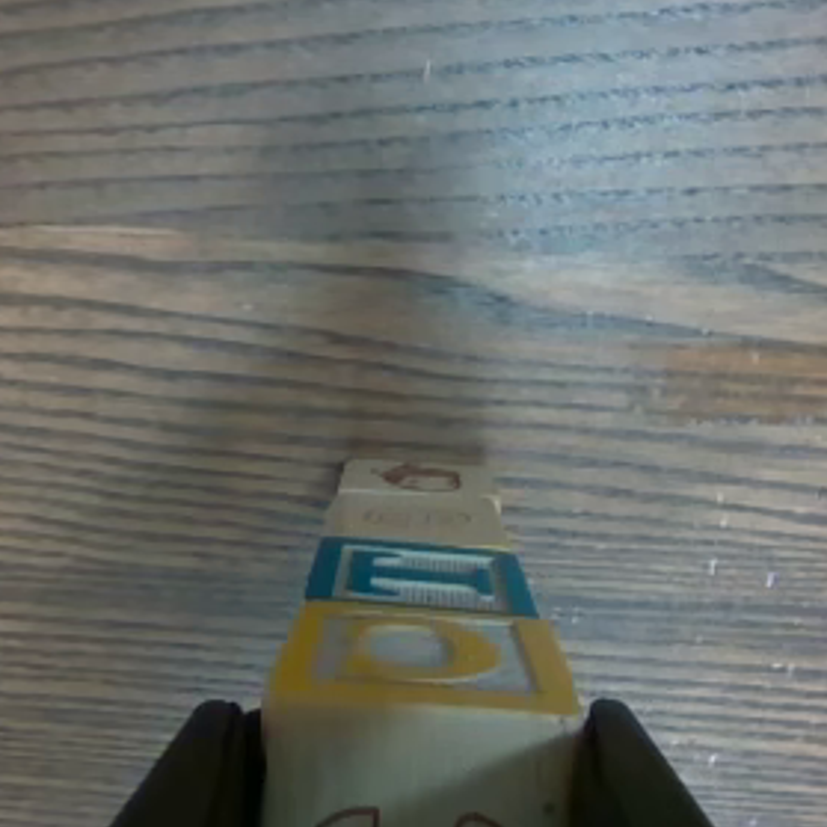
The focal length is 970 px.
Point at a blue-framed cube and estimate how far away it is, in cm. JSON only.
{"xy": [377, 570], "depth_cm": 13.0}
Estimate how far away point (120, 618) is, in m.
0.21
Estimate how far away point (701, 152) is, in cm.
19.5
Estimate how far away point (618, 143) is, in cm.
19.5
